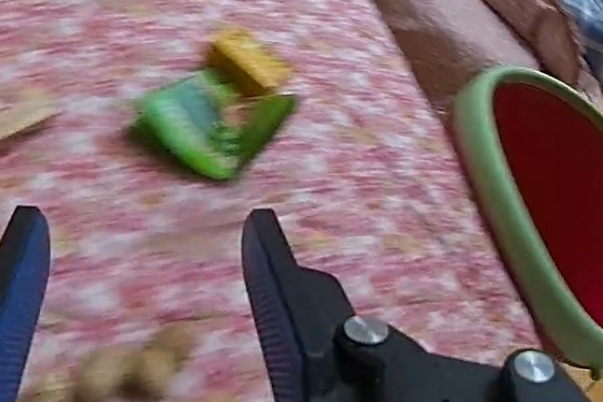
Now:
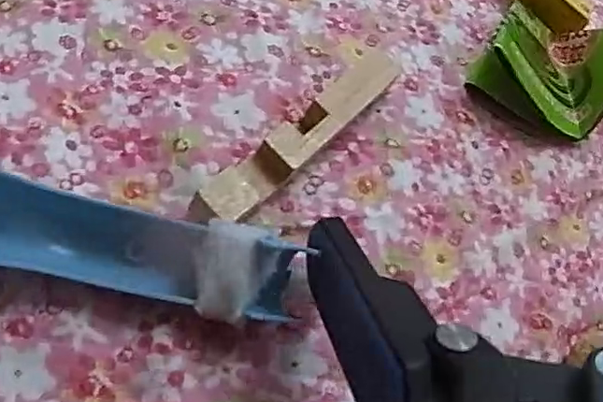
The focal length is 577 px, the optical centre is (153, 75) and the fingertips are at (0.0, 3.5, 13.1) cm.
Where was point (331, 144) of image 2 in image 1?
out of view
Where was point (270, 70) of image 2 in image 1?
out of view
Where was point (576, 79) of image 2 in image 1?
[244, 134]
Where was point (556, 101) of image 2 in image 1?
[209, 149]
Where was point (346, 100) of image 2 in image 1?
out of view
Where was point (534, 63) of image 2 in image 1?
[198, 118]
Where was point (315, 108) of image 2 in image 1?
out of view
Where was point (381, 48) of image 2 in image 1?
[60, 95]
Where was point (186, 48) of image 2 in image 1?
out of view
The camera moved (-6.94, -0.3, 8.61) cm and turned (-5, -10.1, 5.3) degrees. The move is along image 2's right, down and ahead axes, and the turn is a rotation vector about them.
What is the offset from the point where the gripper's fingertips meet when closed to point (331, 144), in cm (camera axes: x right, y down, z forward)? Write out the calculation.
Same point in image 1: out of view, so can't triangulate
Depth ≈ 14.9 cm
Right of the camera ≈ 4.8 cm
Down from the camera ≈ 1.9 cm
Offset = (right, down, depth) - fingertips = (4.8, 1.9, 14.9) - (0.0, 3.5, 13.1) = (4.8, -1.6, 1.8) cm
If I closed now, would that point be between the fingertips? no
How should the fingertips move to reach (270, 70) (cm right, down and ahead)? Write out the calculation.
Same point in image 1: out of view, so can't triangulate
Depth ≈ 16.3 cm
Right of the camera = (x - centre x) · depth / focal length = (270 - 153) · 16.3 / 577 = 3.3 cm
Down from the camera = (y - centre y) · depth / focal length = (70 - 75) · 16.3 / 577 = -0.1 cm
Offset = (right, down, depth) - fingertips = (3.3, -0.1, 16.3) - (0.0, 3.5, 13.1) = (3.3, -3.6, 3.2) cm
If I closed now, would that point be between the fingertips? no
